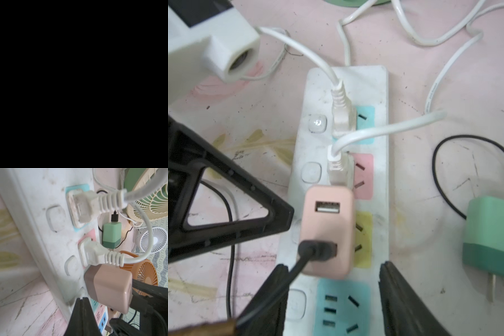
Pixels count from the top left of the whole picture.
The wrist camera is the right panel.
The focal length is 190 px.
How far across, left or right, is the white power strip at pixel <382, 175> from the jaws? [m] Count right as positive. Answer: +0.04
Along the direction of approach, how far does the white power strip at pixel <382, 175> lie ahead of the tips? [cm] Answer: 6
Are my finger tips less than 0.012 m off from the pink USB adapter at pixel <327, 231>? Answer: No
